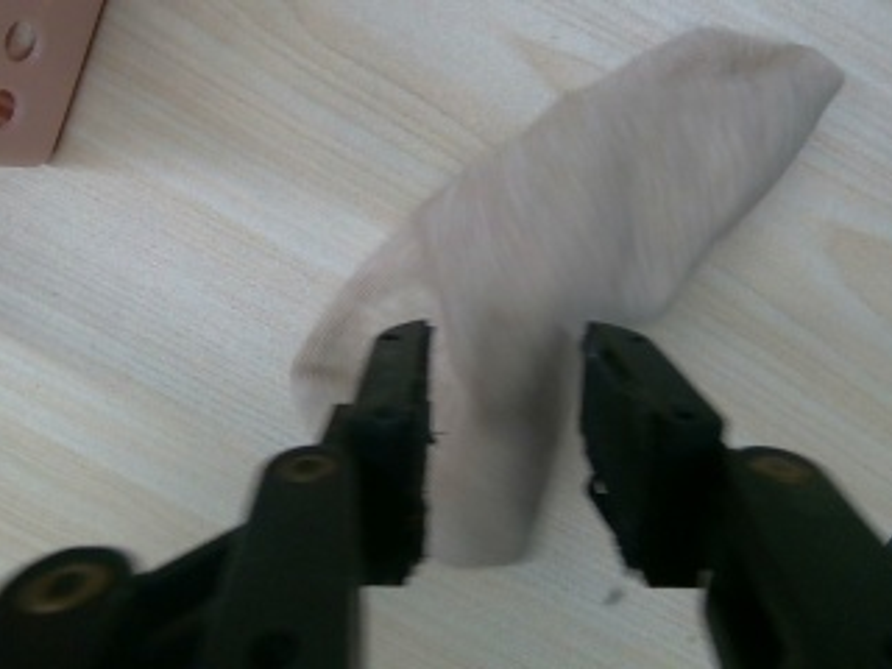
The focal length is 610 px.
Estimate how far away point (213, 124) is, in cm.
14.9
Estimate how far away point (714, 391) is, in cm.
15.3
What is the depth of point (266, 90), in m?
0.147
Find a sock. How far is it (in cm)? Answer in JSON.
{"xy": [617, 196], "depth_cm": 12.3}
